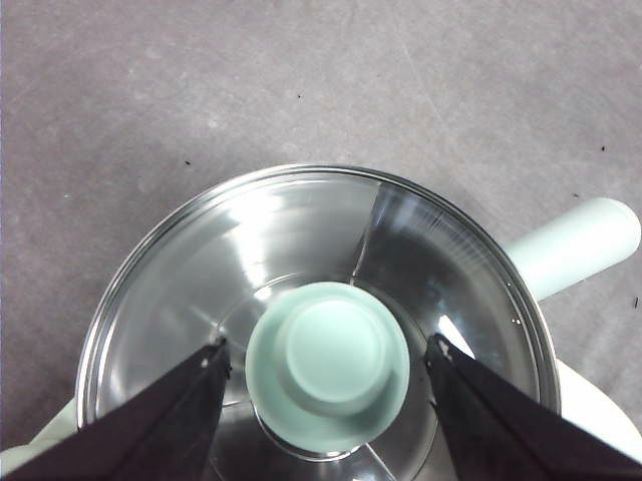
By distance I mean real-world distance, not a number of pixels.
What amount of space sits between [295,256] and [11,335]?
0.224 meters

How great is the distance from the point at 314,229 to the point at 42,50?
1.103 feet

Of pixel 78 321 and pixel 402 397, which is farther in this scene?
pixel 78 321

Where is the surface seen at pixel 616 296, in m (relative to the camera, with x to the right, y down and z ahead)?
(0.203, 0.039, 0.323)

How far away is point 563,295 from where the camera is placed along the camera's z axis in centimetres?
32.1

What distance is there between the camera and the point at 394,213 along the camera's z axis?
0.183m

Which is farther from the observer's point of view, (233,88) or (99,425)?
(233,88)

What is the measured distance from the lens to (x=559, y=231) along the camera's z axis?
0.688ft

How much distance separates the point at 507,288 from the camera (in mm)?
166

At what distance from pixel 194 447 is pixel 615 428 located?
0.747ft

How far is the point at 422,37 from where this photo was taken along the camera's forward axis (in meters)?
0.398

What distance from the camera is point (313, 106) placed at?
0.368 m

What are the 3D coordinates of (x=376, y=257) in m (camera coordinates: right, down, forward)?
(0.020, 0.007, 0.190)

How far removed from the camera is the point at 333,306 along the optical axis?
0.391 ft

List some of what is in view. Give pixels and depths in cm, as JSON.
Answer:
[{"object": "knob", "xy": [327, 363], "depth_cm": 11.5}]

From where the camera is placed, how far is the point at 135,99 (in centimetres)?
36.2

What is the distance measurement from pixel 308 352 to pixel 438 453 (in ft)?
0.276

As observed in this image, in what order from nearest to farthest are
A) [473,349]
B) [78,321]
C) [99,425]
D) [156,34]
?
[99,425] → [473,349] → [78,321] → [156,34]
